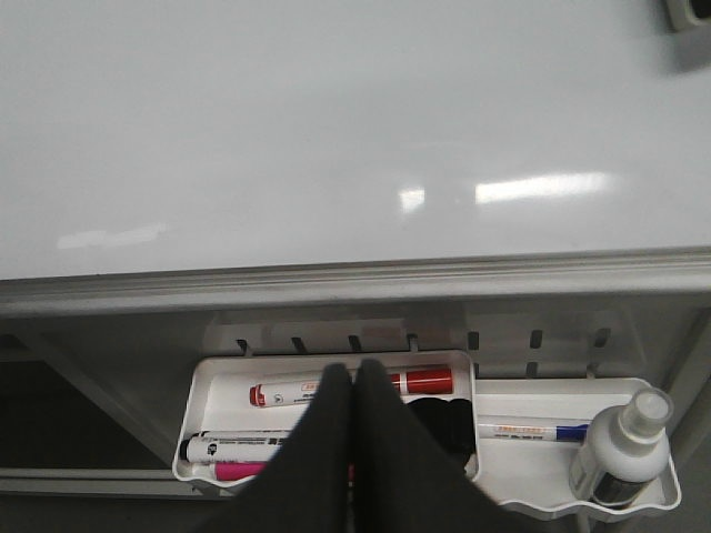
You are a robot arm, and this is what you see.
### Compared with the point at <603, 93>, is the point at <179, 371> farther from the camera? True or false?
true

### How far back from the lens is the point at <683, 353>?
The point at <683, 353> sits about 33.2 cm away.

### Which lies at the greater depth: the point at <544, 463> or the point at <532, 162>?
Probably the point at <544, 463>.

### How much distance separates the camera from the point at <641, 273>?
Maybe 21.9 cm.

### Along the viewing direction, how far away is the point at <50, 93>?
25.5 cm, roughly.

